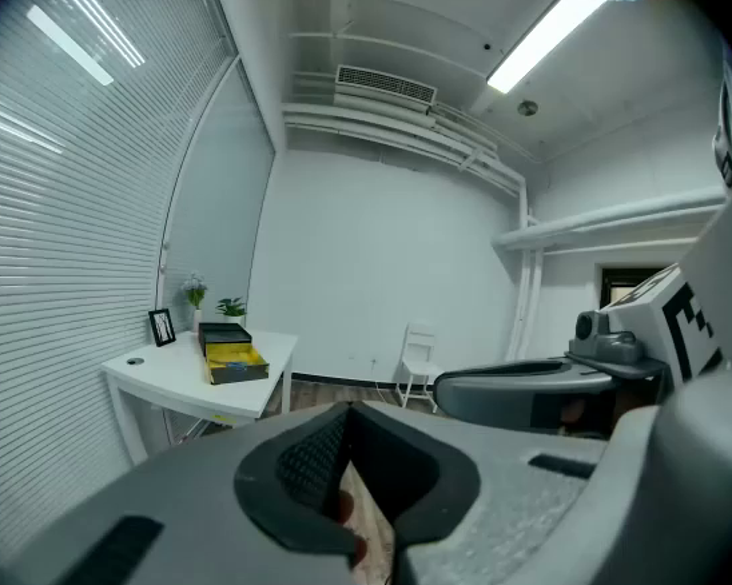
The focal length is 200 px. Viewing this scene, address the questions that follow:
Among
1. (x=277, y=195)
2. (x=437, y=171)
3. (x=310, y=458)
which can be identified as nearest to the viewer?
(x=310, y=458)

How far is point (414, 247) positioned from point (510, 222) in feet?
5.470

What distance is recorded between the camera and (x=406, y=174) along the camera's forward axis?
2312 mm

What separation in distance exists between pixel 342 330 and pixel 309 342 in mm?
393

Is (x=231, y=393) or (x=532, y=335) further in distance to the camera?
(x=532, y=335)

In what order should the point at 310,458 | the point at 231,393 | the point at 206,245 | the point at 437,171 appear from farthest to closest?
the point at 437,171
the point at 206,245
the point at 231,393
the point at 310,458

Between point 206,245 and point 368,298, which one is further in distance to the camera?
point 368,298

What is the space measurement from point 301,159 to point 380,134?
3.076 ft

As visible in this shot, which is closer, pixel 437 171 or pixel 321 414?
pixel 321 414

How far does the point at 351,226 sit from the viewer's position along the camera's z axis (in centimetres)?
218.3

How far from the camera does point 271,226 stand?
2010 mm

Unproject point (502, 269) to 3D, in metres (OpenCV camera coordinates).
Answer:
(1.900, -0.340, 2.564)

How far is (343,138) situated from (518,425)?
2.902 meters

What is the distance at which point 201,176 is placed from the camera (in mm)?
806

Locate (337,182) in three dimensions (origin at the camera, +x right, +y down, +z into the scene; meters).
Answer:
(-0.309, -1.270, 2.157)

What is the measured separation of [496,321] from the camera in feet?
8.336

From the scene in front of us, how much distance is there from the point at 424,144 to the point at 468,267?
1.534m

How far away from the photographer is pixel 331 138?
7.043 feet

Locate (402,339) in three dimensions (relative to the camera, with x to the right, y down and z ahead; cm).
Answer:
(43.2, 54.8, 230.2)

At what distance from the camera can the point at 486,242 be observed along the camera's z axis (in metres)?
2.512

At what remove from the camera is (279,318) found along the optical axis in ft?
6.673

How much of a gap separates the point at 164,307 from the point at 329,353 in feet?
5.508

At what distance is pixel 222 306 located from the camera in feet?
3.334
